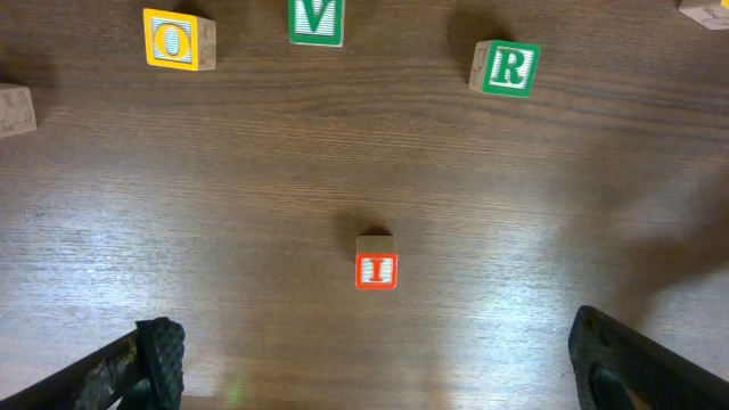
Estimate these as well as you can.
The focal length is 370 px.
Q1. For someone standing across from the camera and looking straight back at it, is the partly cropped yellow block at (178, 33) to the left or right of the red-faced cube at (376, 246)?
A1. right

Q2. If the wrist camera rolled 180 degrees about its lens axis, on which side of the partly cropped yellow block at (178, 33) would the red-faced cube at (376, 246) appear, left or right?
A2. left

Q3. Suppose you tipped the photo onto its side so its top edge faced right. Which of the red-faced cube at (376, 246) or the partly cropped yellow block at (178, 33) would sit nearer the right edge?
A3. the partly cropped yellow block

